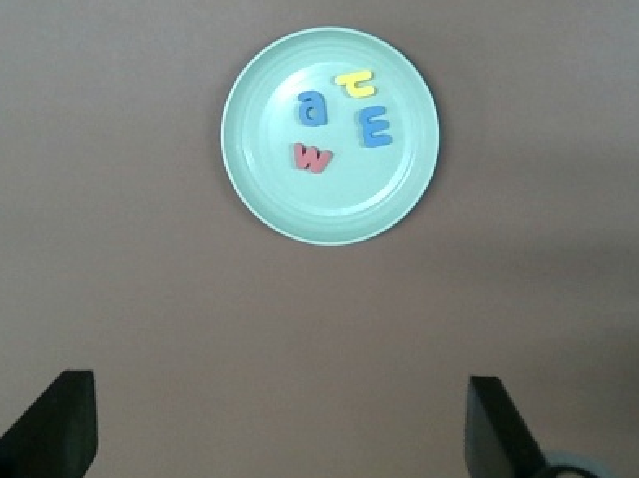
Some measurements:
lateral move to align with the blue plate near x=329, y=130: right 1.6cm
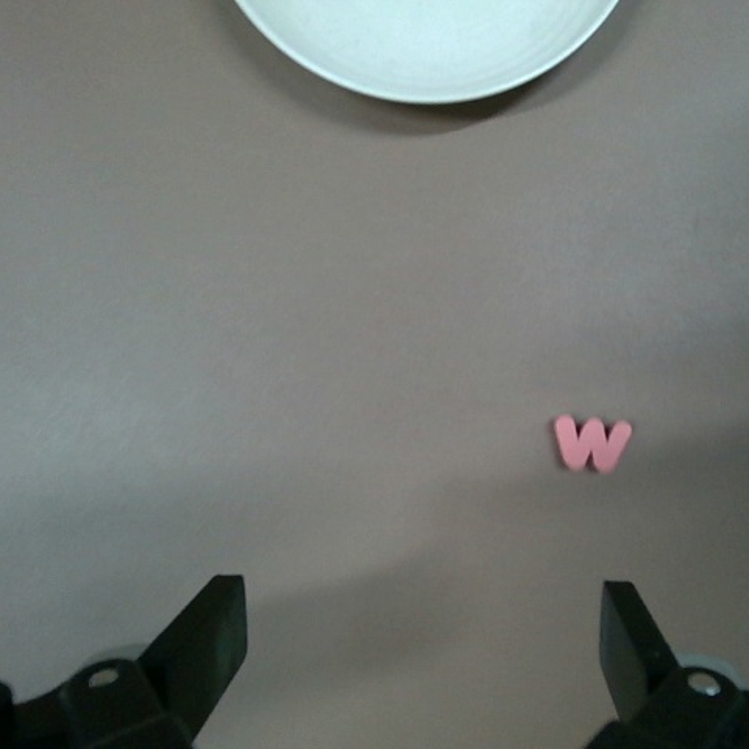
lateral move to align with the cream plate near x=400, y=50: left 1.9cm
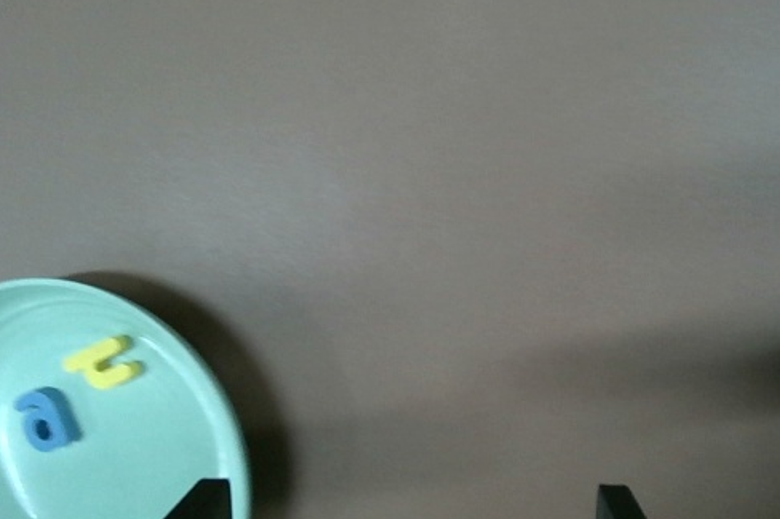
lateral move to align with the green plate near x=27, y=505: left 22.3cm
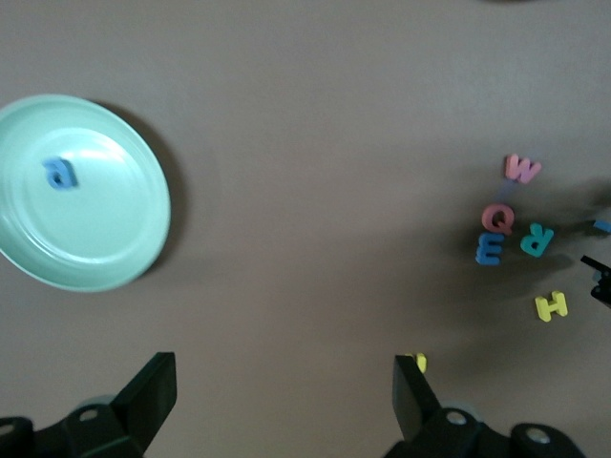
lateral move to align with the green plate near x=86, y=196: left 22.7cm
